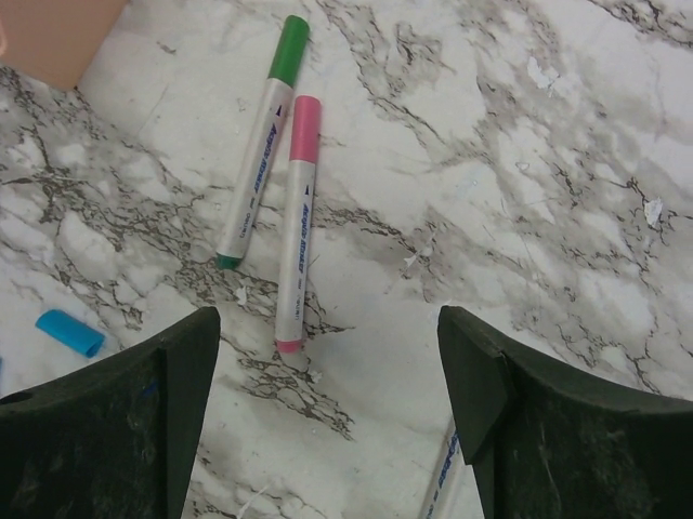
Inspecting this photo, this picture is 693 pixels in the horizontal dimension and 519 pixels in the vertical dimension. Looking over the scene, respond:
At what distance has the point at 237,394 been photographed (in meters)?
0.22

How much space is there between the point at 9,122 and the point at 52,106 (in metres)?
0.02

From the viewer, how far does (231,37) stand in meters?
0.21

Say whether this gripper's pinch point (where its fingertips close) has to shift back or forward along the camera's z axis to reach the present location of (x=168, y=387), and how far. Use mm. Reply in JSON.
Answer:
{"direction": "back", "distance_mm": 47}

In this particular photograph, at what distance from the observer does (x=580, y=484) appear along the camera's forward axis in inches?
2.51

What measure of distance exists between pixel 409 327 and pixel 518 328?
0.175 ft

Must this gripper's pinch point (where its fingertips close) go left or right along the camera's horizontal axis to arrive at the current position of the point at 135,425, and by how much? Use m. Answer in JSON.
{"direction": "left", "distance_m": 0.037}

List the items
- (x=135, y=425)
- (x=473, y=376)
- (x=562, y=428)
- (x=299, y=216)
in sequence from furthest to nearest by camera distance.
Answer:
(x=299, y=216), (x=473, y=376), (x=135, y=425), (x=562, y=428)

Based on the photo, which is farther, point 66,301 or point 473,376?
point 66,301

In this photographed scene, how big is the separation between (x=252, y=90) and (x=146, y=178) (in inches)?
2.73

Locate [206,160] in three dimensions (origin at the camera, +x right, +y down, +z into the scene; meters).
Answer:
(-0.071, -0.050, 0.212)

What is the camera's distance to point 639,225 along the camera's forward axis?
20.4 cm

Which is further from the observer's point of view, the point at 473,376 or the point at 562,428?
the point at 473,376

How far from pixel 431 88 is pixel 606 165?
9.2 centimetres

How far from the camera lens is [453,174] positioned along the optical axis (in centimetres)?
20.7

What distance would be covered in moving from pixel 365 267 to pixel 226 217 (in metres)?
0.07

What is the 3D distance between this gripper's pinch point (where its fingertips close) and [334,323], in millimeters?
66

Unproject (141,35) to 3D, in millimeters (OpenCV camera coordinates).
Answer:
(-103, -112, 209)

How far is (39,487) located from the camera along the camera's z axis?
0.06m

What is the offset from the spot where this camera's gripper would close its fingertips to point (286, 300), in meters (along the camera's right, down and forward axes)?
(-0.023, 0.000, 0.058)

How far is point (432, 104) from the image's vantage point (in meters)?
0.20

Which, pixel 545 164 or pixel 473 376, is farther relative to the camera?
pixel 545 164

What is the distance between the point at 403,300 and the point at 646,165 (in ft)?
0.44

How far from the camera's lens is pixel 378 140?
8.15 inches

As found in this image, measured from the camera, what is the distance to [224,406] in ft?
0.72

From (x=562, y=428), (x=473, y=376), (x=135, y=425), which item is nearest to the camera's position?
(x=562, y=428)

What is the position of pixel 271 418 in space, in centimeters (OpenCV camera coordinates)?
(-4.0, 8.1, 21.9)
